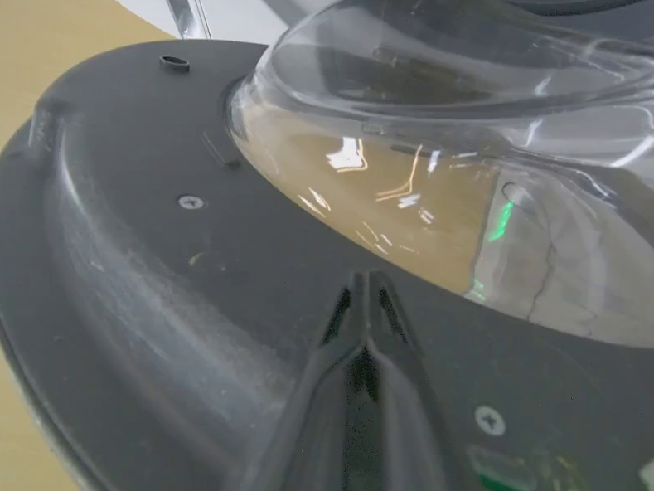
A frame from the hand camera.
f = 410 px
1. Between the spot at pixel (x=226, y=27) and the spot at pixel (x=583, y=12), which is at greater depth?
The spot at pixel (x=226, y=27).
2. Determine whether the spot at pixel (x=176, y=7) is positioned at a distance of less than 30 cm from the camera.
No.
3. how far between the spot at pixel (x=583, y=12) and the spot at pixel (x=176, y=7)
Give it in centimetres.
41.7 cm.
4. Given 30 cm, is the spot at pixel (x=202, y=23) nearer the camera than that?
No.
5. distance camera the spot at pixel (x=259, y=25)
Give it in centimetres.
42.7 cm.
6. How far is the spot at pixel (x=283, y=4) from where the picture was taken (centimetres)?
40.3 cm.
